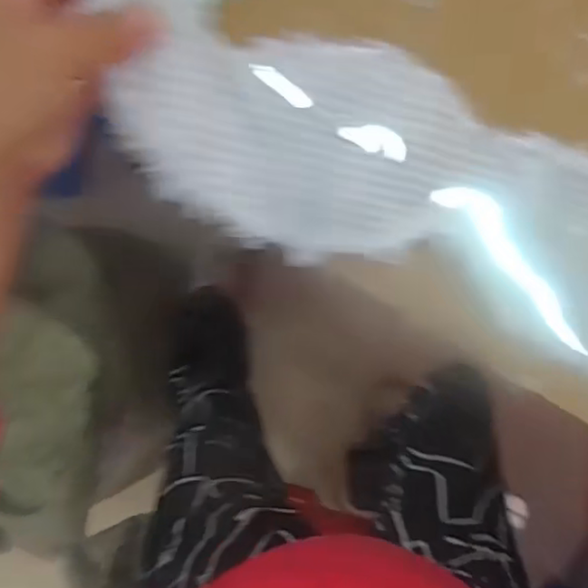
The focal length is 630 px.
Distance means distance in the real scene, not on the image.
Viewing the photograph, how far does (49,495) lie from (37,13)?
2.190 ft

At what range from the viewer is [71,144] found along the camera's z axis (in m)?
0.323

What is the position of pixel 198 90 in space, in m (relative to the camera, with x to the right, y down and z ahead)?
(-0.044, -0.100, 0.336)

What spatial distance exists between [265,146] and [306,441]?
0.986 metres

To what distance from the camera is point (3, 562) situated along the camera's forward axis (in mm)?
864

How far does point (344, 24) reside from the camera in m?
0.465

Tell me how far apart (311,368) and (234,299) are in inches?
8.44

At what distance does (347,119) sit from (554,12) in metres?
0.219

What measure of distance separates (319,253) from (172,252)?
0.806 meters

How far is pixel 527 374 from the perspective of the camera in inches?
15.51

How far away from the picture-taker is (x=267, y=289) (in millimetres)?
1258

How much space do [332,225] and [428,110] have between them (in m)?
0.091

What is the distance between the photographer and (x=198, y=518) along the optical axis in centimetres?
59.4

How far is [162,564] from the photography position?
55.5 cm

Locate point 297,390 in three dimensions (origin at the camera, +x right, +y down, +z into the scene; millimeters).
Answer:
(16, 204, 1280)

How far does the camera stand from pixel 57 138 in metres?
0.316

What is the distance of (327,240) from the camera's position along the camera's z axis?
14.99 inches

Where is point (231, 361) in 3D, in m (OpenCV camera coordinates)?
(-0.093, 0.113, 1.024)
